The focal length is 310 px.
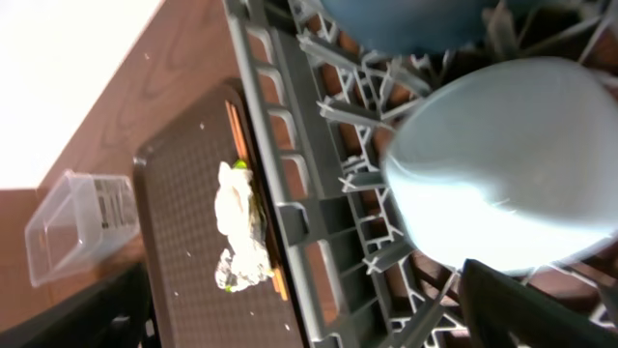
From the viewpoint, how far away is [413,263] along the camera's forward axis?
0.879 feet

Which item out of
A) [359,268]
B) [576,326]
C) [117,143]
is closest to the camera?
[576,326]

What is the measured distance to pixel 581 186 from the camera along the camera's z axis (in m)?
0.12

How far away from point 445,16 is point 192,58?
15.03 inches

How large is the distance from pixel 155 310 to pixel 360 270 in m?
0.40

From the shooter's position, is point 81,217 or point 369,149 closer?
point 369,149

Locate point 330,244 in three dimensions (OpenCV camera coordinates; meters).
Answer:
(0.019, 0.056, 0.247)

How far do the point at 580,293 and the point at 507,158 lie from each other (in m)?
0.14

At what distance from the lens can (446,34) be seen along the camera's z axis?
0.604 ft

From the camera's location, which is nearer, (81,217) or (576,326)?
(576,326)

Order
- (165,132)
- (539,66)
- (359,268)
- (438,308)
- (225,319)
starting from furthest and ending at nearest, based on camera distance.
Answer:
(165,132), (225,319), (359,268), (438,308), (539,66)

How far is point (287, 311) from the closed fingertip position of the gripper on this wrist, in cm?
28.6

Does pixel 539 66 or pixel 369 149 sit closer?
pixel 539 66

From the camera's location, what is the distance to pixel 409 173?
0.506 feet

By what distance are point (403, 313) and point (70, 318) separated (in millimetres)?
258

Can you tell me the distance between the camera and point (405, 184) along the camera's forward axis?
15.6cm

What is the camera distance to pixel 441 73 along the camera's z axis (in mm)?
235

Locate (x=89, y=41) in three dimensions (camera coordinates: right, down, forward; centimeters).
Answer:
(-37.3, -22.6, 53.3)

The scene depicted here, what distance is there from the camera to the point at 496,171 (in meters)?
0.13

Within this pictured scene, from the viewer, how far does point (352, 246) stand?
10.72 inches

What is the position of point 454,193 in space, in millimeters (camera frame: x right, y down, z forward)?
(64, 9, 136)

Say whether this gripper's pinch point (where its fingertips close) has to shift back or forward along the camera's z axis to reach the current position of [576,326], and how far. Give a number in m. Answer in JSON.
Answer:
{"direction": "back", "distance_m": 0.033}

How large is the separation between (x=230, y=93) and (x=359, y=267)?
0.27 metres

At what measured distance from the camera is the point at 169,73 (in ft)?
1.62

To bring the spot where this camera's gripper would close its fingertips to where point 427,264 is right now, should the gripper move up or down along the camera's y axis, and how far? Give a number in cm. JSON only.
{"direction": "down", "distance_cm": 4.2}

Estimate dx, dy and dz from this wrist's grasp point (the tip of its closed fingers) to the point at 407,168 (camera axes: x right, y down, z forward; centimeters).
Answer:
(5.1, -3.7, 6.2)

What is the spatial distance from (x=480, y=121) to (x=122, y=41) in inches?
24.24
